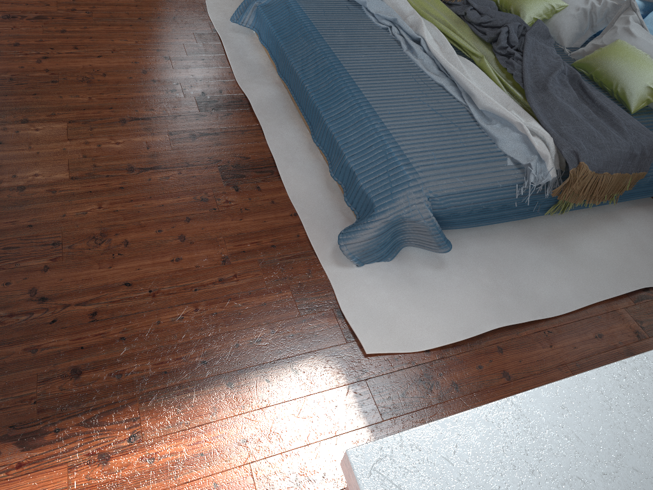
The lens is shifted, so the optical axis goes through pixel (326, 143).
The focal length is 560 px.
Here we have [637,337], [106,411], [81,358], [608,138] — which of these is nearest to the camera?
[106,411]

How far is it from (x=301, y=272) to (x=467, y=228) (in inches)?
28.0

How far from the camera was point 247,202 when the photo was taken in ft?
7.43

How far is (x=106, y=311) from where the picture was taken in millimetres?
1772

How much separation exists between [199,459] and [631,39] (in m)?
2.90

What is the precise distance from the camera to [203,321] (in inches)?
71.0

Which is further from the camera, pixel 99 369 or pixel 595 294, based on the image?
pixel 595 294

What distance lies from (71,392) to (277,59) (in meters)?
1.91

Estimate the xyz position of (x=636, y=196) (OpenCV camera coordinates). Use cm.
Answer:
(146, 25, 261)

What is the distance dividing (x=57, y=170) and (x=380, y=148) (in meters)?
1.29

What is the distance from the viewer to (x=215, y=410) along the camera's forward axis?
159 cm

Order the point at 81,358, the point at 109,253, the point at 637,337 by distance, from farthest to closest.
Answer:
1. the point at 637,337
2. the point at 109,253
3. the point at 81,358

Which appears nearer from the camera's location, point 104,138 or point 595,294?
point 595,294

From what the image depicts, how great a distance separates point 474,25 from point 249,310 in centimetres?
208

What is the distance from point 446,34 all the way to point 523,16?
27.7 inches

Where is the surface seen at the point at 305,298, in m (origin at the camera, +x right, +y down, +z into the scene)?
(-0.07, 0.54, 1.94)

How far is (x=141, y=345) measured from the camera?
1701mm

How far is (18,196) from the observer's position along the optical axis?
2079 millimetres

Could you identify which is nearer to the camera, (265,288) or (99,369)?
(99,369)

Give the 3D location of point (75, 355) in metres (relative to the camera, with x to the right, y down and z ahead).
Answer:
(-0.74, 0.62, 1.64)

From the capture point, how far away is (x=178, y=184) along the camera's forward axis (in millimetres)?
2276

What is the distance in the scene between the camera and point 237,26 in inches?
135

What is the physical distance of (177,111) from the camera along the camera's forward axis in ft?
8.73
